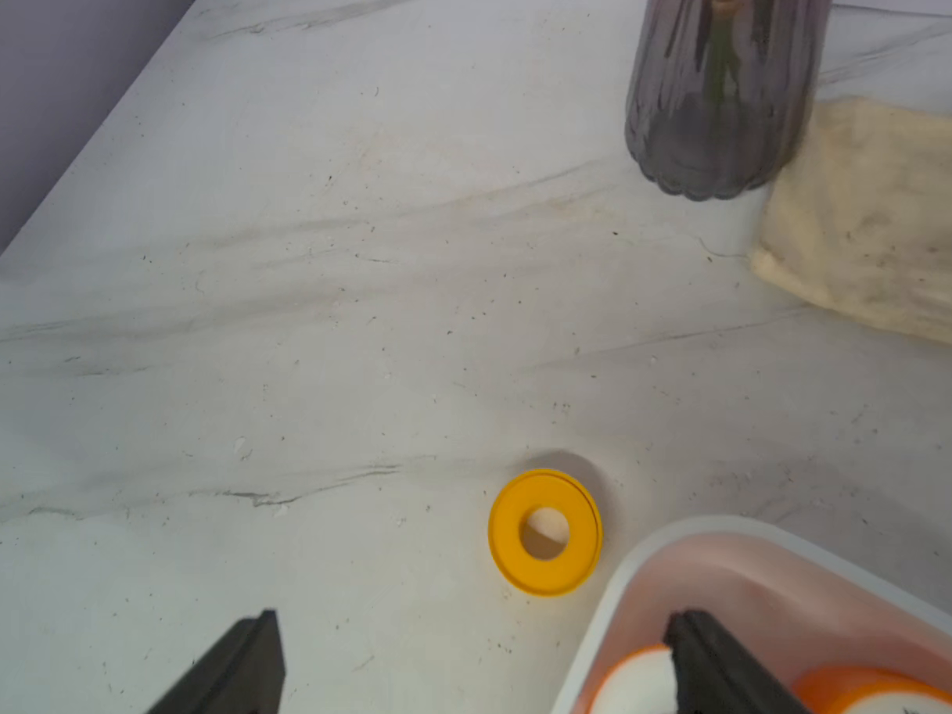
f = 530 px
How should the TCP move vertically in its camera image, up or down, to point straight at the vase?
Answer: up
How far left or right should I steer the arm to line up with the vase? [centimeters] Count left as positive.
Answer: -12.4
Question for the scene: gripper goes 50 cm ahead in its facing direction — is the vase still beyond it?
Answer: No
